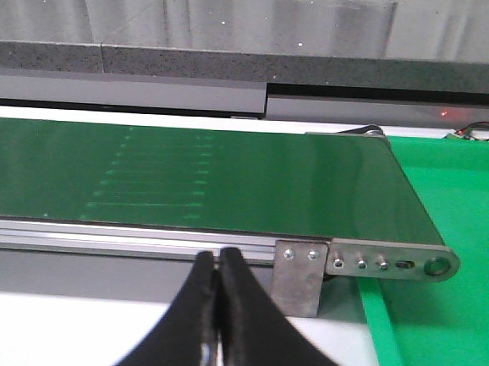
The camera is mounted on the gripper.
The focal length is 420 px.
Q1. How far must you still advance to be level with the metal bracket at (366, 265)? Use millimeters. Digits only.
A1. 133

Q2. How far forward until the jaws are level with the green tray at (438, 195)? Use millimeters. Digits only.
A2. 303

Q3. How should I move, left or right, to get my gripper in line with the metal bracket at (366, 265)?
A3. right

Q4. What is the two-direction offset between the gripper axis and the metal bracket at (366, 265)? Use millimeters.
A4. 93 right, 82 down

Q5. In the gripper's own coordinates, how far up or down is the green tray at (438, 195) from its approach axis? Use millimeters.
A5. 109 down

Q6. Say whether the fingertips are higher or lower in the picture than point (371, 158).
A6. lower

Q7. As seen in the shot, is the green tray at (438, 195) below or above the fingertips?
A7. above

